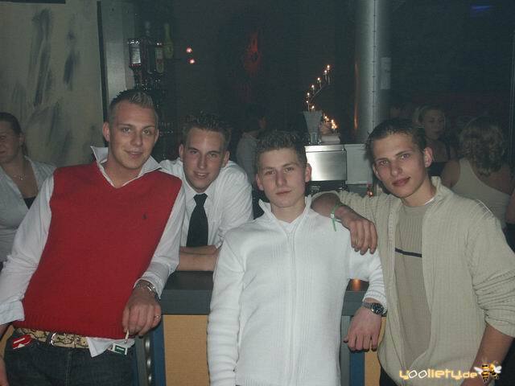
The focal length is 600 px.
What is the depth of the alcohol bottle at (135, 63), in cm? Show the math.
Edge pixels: (134, 38), (137, 88)
Real size ≈ 32.7 cm
Size in pixels = √((137 − 134)² + (88 − 38)²) = 50 px
Distance = focal length × real size ÷ size in pixels = 600 × 32.7 ÷ 50 = 392.4 cm
